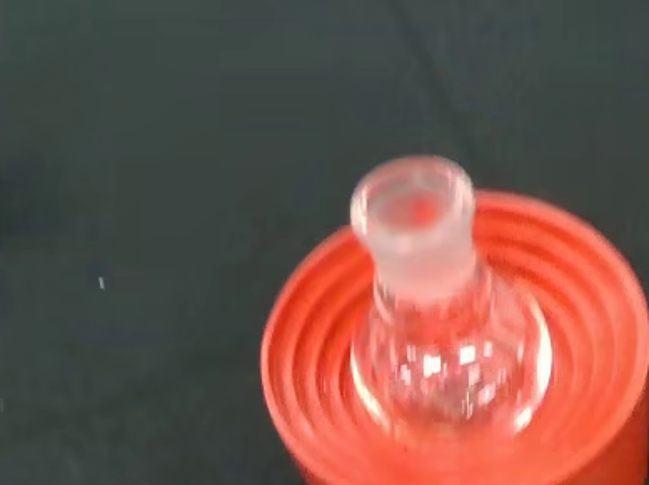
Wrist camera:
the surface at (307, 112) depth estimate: 39 centimetres
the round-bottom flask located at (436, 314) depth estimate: 23 centimetres
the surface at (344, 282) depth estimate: 27 centimetres
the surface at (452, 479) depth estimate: 23 centimetres
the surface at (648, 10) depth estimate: 39 centimetres
